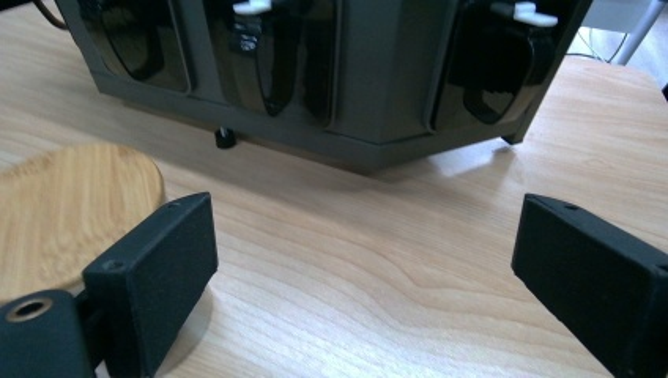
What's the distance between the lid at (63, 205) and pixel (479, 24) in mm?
198mm
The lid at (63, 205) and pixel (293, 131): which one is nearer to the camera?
the lid at (63, 205)
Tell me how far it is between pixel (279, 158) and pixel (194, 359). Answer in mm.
151mm
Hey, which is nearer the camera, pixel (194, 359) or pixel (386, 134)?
pixel (194, 359)
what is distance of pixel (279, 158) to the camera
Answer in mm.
268mm
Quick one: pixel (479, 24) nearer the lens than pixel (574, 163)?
yes
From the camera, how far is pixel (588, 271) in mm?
72mm
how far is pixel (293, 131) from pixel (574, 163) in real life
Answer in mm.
226mm
